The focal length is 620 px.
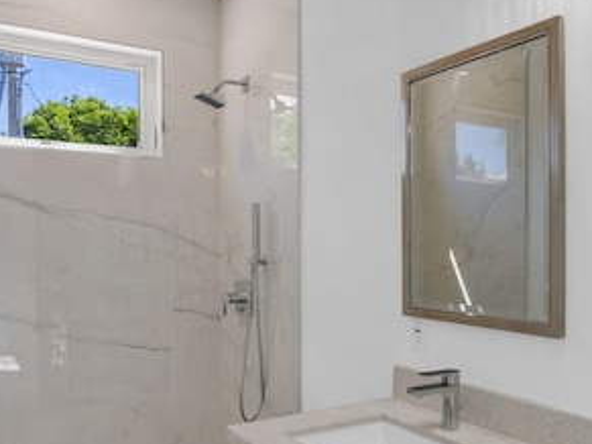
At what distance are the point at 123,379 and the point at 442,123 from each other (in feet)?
6.89

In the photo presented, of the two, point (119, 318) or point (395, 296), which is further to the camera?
point (119, 318)

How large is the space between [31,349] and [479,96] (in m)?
2.29

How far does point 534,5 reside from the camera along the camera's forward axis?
4.66ft

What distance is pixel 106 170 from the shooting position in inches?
122

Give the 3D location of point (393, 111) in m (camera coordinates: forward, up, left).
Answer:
(1.92, 0.34, -0.31)

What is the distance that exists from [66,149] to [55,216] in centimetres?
31

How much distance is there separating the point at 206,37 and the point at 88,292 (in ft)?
4.52

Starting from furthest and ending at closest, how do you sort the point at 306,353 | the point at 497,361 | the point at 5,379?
the point at 5,379 → the point at 306,353 → the point at 497,361

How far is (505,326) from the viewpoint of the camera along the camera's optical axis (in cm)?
146

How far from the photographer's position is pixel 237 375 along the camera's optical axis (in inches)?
119

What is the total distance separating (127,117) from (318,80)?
4.12ft

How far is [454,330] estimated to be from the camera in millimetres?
1644

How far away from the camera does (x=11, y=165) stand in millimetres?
2945

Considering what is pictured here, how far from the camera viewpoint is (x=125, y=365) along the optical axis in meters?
3.09

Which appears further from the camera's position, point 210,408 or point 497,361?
point 210,408

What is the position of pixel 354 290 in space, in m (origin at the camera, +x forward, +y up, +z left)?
(2.09, -0.23, -0.21)

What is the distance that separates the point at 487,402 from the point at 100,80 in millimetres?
2484

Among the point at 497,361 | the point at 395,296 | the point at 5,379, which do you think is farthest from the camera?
the point at 5,379

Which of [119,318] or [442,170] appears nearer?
[442,170]

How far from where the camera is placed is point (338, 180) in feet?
7.23

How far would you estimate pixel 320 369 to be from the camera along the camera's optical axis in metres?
2.25

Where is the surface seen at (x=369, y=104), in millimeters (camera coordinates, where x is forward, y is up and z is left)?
(2043, 379, -248)
